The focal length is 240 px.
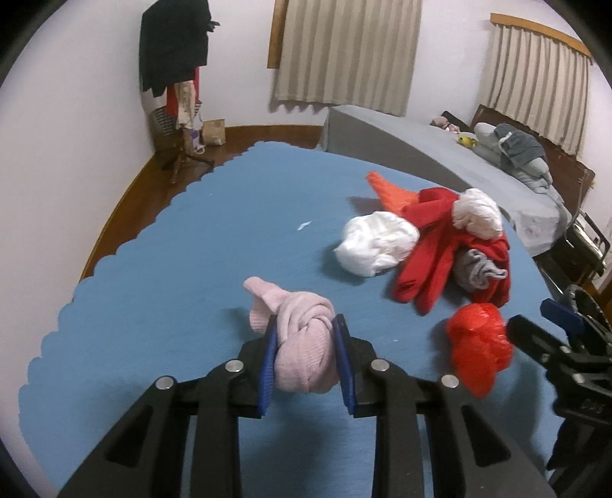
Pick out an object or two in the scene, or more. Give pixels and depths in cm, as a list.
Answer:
- red bag (479, 344): 11.8 cm
- blue blanket (191, 248): 21.2 cm

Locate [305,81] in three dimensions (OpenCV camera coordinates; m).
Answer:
(0.001, -1.738, 1.783)

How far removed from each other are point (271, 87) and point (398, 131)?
1.438 m

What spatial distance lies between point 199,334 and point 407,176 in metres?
0.452

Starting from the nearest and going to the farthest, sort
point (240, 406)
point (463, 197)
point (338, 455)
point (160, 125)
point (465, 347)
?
point (240, 406) < point (338, 455) < point (465, 347) < point (463, 197) < point (160, 125)

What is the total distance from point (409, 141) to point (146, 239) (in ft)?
4.110

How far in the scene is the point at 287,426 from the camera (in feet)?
0.365

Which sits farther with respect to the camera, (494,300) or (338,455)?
(494,300)

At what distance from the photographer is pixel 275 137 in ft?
7.087

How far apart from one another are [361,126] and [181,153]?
4.150 ft

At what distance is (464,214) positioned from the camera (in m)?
0.173

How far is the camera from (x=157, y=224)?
23.8 centimetres

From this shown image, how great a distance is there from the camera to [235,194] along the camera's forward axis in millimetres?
295

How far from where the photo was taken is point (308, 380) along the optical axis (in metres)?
0.092

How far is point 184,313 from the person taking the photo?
0.159m

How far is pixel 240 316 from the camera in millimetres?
165

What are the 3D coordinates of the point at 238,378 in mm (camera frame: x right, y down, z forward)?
(-23, 40, 70)

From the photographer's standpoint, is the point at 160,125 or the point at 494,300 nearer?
the point at 494,300
